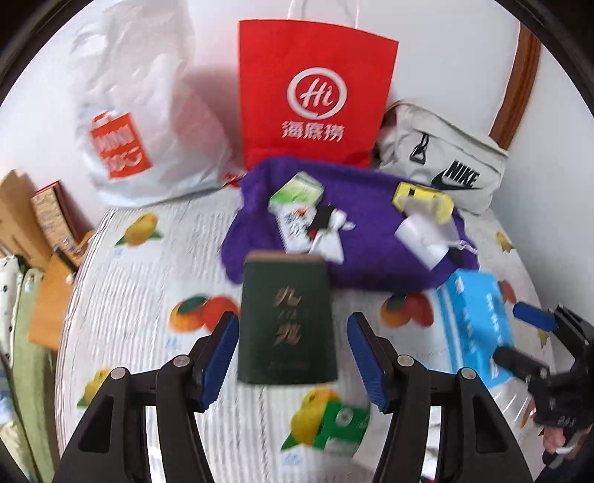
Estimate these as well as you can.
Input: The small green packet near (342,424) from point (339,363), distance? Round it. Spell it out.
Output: Seven centimetres.
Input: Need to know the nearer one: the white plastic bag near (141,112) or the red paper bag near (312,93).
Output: The white plastic bag.
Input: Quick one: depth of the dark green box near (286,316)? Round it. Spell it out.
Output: Eighteen centimetres.
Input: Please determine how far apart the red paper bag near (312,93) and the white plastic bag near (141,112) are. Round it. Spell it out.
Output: Twenty-three centimetres.
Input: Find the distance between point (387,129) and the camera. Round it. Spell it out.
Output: Thirty-seven centimetres.
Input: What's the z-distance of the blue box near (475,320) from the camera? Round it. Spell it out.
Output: Nineteen centimetres.
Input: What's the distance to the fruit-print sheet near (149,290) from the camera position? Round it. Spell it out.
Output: Twenty-four centimetres.
